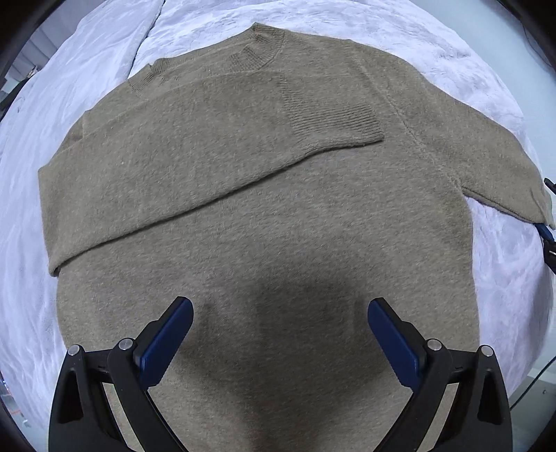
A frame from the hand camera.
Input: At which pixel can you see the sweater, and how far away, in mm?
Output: (263,216), 156 mm
